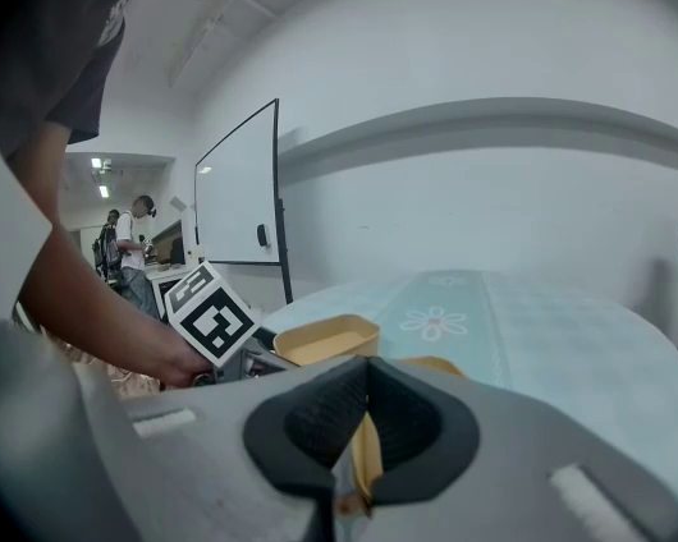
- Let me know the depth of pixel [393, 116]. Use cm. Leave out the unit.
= 71.3
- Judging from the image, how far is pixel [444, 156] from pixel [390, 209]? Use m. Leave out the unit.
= 0.378
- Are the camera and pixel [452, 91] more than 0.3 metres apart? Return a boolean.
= True
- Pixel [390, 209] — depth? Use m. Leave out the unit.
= 0.951
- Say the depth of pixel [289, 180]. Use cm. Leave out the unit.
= 130.2
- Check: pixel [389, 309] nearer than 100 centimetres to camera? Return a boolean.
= True
